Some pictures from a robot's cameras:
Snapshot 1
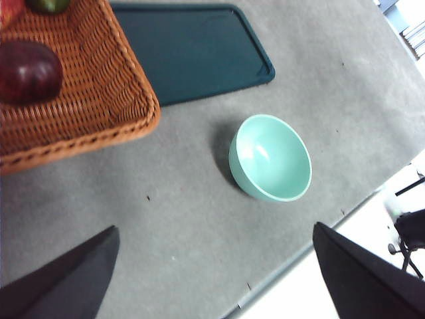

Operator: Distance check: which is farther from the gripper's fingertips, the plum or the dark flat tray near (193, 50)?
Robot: the dark flat tray
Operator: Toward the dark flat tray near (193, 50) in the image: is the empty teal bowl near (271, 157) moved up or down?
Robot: up
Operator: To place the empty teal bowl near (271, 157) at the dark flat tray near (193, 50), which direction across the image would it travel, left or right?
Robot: left
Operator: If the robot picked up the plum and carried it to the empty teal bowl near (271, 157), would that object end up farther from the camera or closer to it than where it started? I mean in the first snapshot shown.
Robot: farther
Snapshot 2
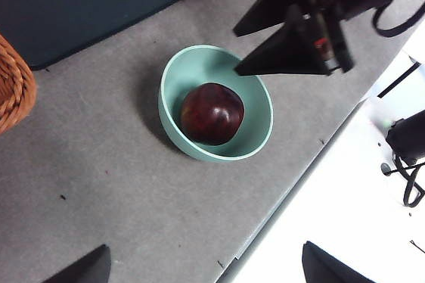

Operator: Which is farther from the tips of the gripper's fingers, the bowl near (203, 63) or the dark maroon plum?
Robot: the bowl
